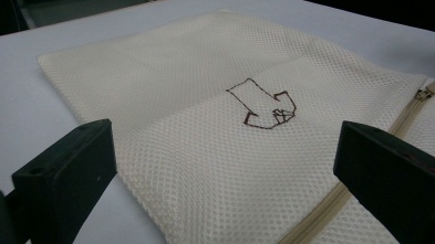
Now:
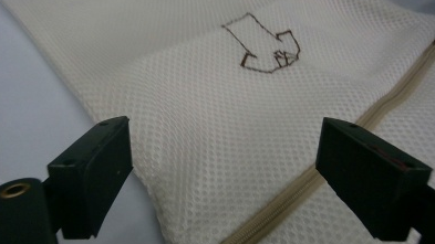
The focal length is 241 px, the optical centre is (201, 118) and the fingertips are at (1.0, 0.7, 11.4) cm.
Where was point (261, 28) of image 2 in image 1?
[261, 90]
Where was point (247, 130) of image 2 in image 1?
[251, 181]
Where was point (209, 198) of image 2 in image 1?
[220, 243]
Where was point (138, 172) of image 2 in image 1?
[157, 221]
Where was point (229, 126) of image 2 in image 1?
[235, 177]
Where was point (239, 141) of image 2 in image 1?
[245, 191]
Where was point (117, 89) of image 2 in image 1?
[140, 148]
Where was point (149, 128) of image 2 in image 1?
[167, 181]
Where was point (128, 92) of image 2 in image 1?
[149, 150]
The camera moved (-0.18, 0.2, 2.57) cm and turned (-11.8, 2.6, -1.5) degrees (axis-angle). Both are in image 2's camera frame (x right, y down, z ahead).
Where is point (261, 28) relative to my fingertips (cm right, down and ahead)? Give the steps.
In image 1: (261, 90)
Lens distortion: small
Without the rotation = (261, 90) rotated by (11.8, -2.6, 1.5) degrees = (253, 40)
Disparity in y = 40 - 28 = 12 px
Pixels from centre = 40 - 118 = -78 px
Depth = (focal length * move down - pixels from centre * move ahead) / disparity = (241 * 0.2 - (-78) * 2.57) / 12 = (48.2 - (-200.46)) / 12 = 248.66 / 12 = 20.7 cm
Right of the camera = (x - centre x) * depth / focal length = (261 - 201) * 20.7 / 241 = 5.2 cm
Down from the camera = (y - centre y) * depth / focal length = (28 - 118) * 20.7 / 241 = -7.7 cm
From the fingertips = (right, down, depth) - fingertips = (5.2, -7.7, 20.7) - (1.0, 0.7, 11.4) = (4.2, -8.4, 9.3) cm
If I closed now, would that point be between the fingertips? no
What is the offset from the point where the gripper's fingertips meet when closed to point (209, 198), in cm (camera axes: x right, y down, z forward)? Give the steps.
In image 1: (220, 243)
Lens distortion: small, but the point shifts too little to triangulate reliably
Depth by eye ≈ 12.1 cm
Right of the camera = (x - centre x) * depth / focal length = (209 - 201) * 12.1 / 241 = 0.4 cm
Down from the camera = (y - centre y) * depth / focal length = (198 - 118) * 12.1 / 241 = 4.0 cm
From the fingertips = (right, down, depth) - fingertips = (0.4, 4.0, 12.1) - (1.0, 0.7, 11.4) = (-0.6, 3.3, 0.7) cm
If I closed now, would that point be between the fingertips? no
